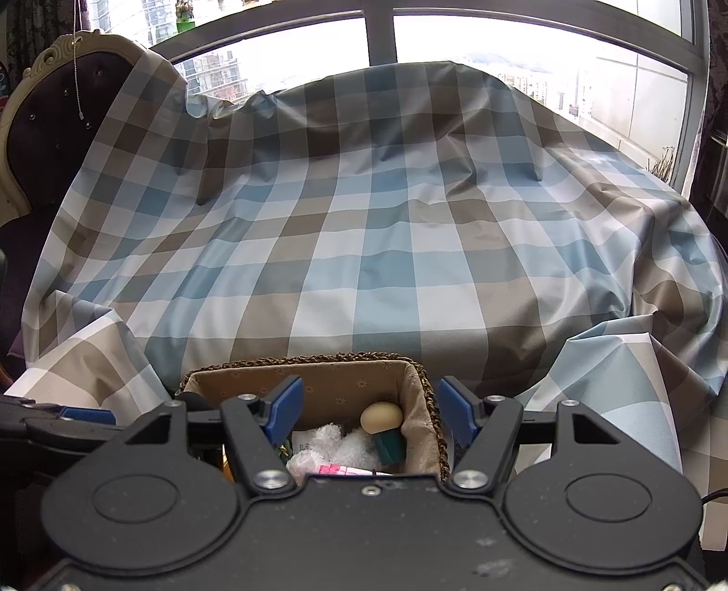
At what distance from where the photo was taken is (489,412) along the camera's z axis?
95 millimetres

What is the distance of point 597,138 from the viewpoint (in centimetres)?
57.5

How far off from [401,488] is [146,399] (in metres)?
0.329

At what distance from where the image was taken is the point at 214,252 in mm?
456

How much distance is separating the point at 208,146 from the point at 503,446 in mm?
738

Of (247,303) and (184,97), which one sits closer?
(247,303)

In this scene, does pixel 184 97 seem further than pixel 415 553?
Yes

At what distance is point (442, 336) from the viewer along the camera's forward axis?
1.013 feet

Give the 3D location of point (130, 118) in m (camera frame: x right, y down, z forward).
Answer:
(-0.538, -0.404, 0.535)

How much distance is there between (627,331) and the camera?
0.259m

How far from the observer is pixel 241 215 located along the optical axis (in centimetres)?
52.8

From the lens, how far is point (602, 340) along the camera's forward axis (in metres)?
0.227

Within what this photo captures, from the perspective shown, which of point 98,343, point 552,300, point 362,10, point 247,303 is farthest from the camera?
point 362,10

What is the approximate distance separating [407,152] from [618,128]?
2700 millimetres

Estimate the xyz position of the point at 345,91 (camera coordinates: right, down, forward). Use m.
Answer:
(-0.053, -0.418, 0.590)

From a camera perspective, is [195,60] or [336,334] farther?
[195,60]

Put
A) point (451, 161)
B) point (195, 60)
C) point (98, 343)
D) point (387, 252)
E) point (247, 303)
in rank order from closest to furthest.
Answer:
point (98, 343) → point (247, 303) → point (387, 252) → point (451, 161) → point (195, 60)

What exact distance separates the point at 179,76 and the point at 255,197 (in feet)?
1.349

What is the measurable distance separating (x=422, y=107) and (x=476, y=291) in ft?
1.421

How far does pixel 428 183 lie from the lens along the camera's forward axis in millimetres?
539

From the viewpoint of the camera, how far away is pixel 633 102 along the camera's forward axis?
2.101 metres

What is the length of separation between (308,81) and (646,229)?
26.39 inches

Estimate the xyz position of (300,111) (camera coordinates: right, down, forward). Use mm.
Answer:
(-145, -385, 608)
